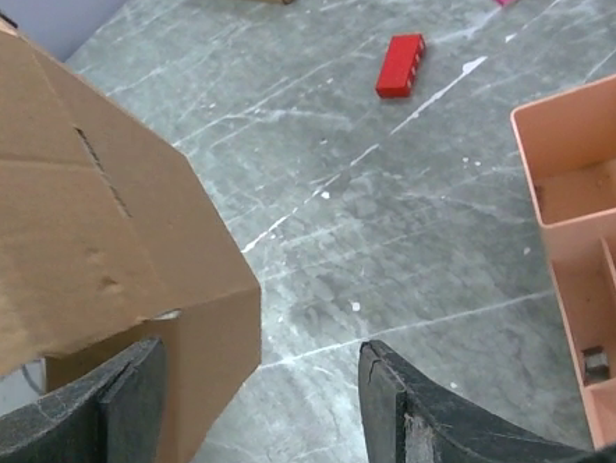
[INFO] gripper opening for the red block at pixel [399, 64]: 33 millimetres
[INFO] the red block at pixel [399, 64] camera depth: 484 millimetres
